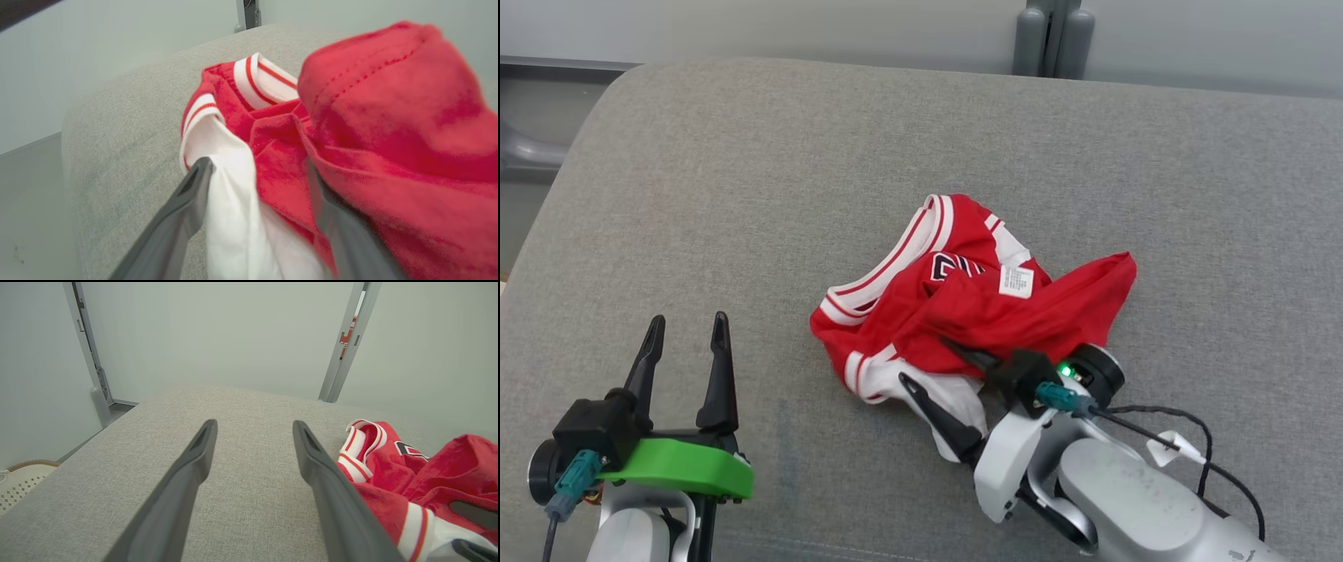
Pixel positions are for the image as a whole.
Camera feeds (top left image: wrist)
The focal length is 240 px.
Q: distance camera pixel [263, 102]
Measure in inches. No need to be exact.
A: The depth is 6 inches.
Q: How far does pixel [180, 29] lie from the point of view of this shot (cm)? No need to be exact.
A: Somewhere near 78 centimeters.
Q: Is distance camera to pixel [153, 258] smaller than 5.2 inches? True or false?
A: True.
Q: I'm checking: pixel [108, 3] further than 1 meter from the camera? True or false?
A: False.
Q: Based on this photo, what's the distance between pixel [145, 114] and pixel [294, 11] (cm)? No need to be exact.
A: Looks like 77 centimeters.
